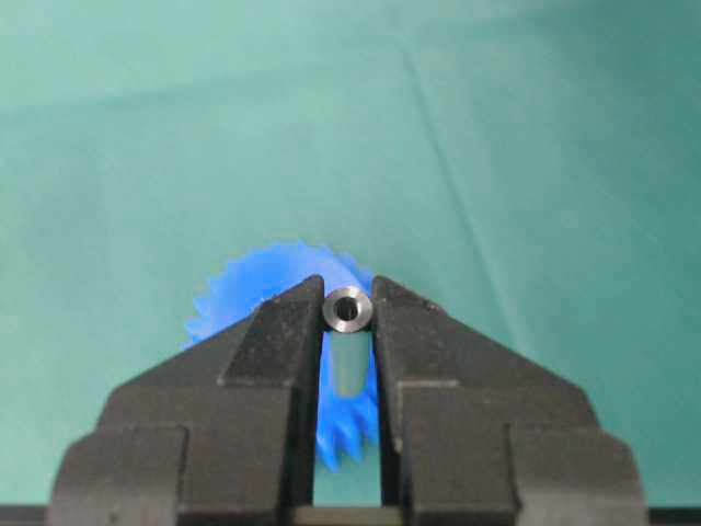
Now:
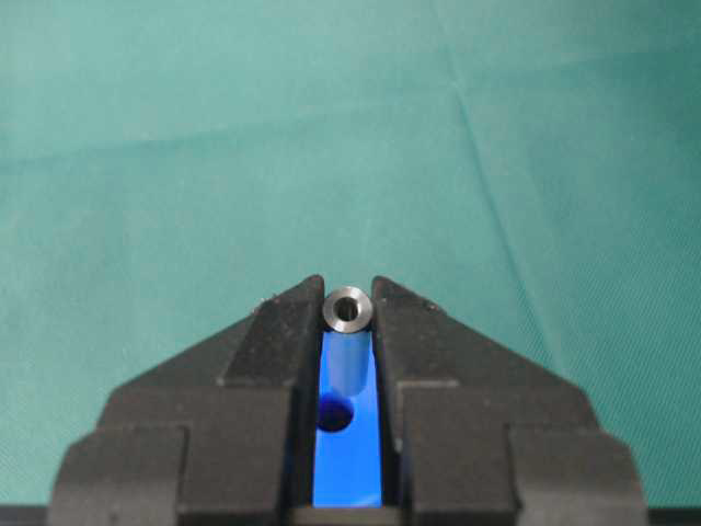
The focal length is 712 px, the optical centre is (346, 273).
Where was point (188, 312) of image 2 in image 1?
[158, 248]
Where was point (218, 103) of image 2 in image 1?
[182, 61]
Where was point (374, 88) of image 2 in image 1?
[327, 43]
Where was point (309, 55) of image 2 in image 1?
[267, 15]
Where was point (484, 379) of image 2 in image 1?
on the gripper
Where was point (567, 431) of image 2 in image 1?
on the gripper
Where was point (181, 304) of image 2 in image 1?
[151, 241]
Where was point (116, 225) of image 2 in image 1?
[89, 173]
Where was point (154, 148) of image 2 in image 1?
[123, 103]
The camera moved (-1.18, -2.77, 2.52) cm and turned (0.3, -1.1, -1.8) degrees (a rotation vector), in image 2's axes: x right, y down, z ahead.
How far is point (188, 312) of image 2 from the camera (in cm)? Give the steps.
Match in image 1: (158, 248)
Lens distortion: small
With the camera's turn undone = (158, 248) rotated by (-0.3, 1.1, 1.8) degrees = (173, 246)
Disparity in y = 246 - 312 = -66 px
Pixels from centre = 246 - 273 = -27 px
Depth = (focal length * move down - pixels from centre * move ahead) / disparity = (712 * (-2.77) - (-27) * 2.52) / (-66) = (-1972.24 - (-68.04)) / (-66) = -1904.2 / (-66) = 28.9 cm
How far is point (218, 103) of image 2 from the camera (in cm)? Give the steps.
Match in image 1: (182, 61)
Lens distortion: small
With the camera's turn undone = (182, 61) rotated by (-0.3, 1.1, 1.8) degrees = (203, 61)
Disparity in y = 61 - 103 = -42 px
Pixels from centre = 61 - 273 = -212 px
Depth = (focal length * move down - pixels from centre * move ahead) / disparity = (712 * (-2.77) - (-212) * 2.52) / (-42) = (-1972.24 - (-534.24)) / (-42) = -1438 / (-42) = 34.2 cm
